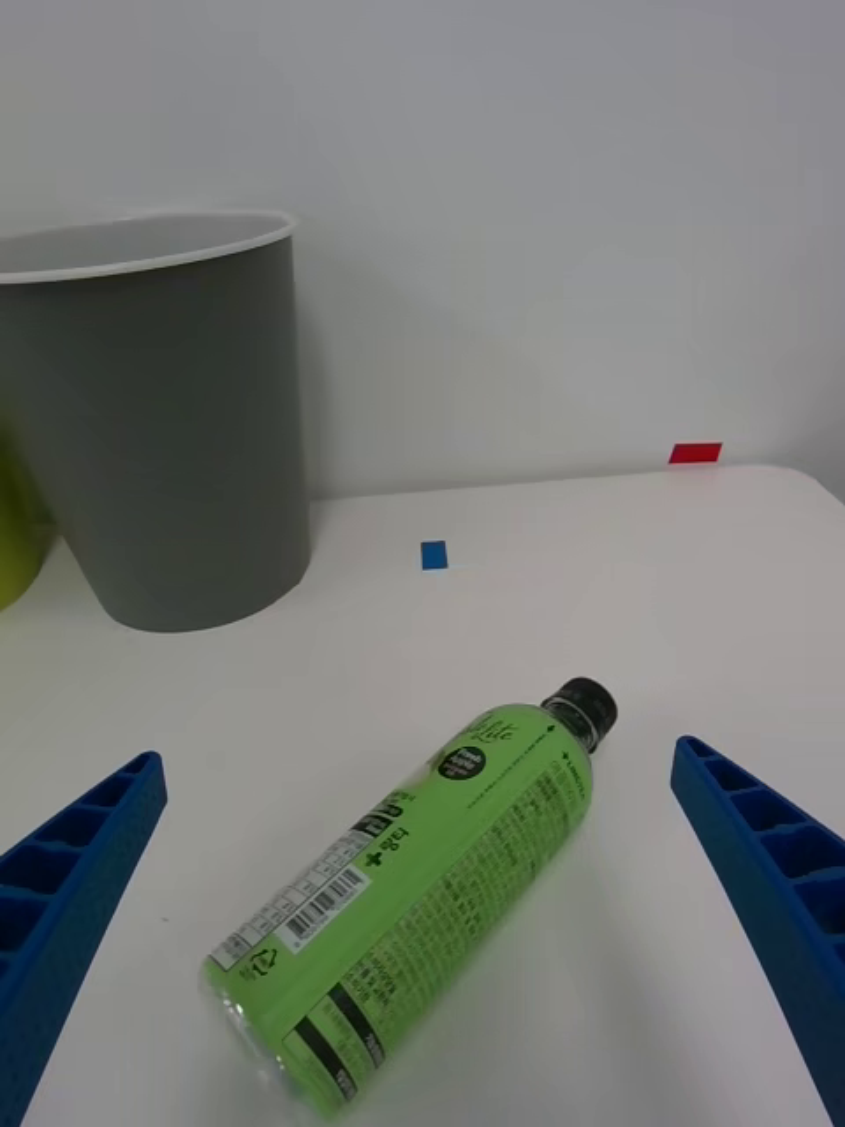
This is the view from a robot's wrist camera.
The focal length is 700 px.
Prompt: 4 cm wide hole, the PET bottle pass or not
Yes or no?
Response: no

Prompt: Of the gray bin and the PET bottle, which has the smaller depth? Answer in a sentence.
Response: The closer one is the PET bottle.

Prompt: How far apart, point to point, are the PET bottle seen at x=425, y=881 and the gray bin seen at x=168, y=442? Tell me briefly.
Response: About 26.4 cm.

